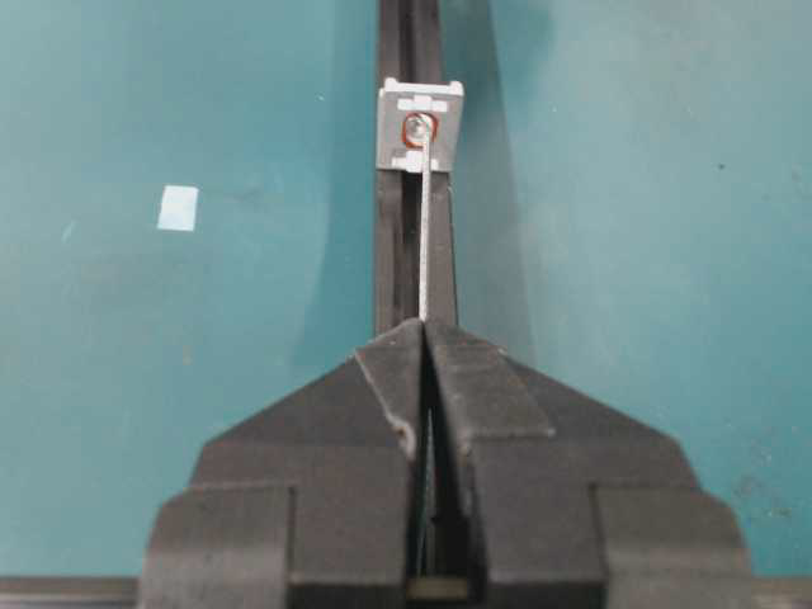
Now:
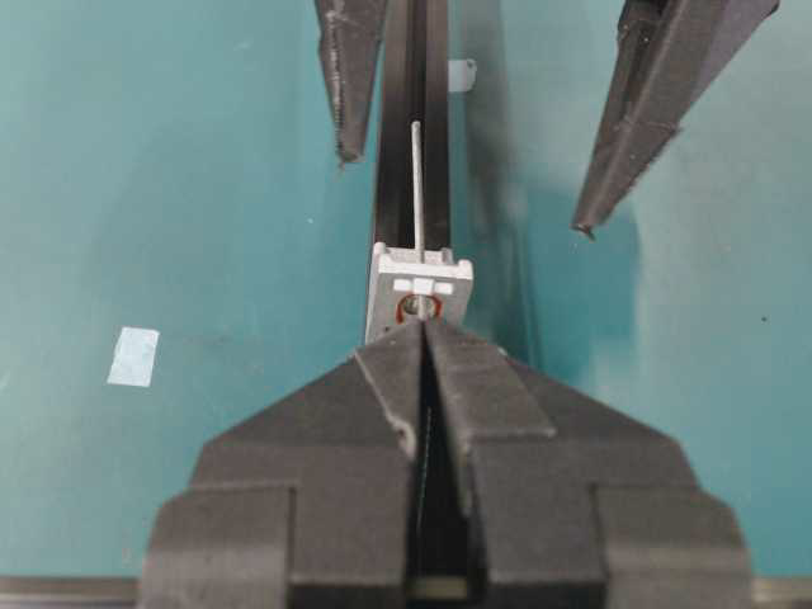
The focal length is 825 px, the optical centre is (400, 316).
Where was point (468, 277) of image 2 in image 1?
[459, 93]
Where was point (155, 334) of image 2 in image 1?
[194, 190]
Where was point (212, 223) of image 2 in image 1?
[235, 103]
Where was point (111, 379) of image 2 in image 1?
[160, 226]
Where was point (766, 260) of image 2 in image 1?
[721, 119]
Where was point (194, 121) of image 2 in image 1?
[213, 21]
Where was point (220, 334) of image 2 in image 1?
[249, 189]
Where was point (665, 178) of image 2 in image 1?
[631, 56]
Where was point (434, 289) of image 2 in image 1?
[432, 107]
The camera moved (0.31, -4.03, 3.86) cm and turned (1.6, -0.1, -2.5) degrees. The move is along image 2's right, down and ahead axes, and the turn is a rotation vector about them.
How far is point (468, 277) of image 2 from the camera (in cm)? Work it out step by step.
In image 1: (459, 93)
Lens distortion: small
Without the rotation = (459, 93) rotated by (-1.6, 0.1, 2.5) degrees = (469, 120)
Parallax in y = 120 - 277 = -157 px
Pixels from centre = 120 - 316 = -196 px
Depth = (focal length × move down - pixels from centre × move ahead) / parallax = (825 × (-4.03) - (-196) × 3.86) / (-157) = (-3324.75 - (-756.56)) / (-157) = -2568.19 / (-157) = 16.4 cm
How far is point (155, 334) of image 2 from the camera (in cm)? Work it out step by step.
In image 1: (194, 190)
Lens distortion: small
Without the rotation = (194, 190) rotated by (-1.6, 0.1, 2.5) degrees = (202, 205)
Parallax in y = 205 - 334 = -129 px
Pixels from centre = 205 - 316 = -111 px
Depth = (focal length × move down - pixels from centre × move ahead) / parallax = (825 × (-4.03) - (-111) × 3.86) / (-129) = (-3324.75 - (-428.46)) / (-129) = -2896.29 / (-129) = 22.5 cm
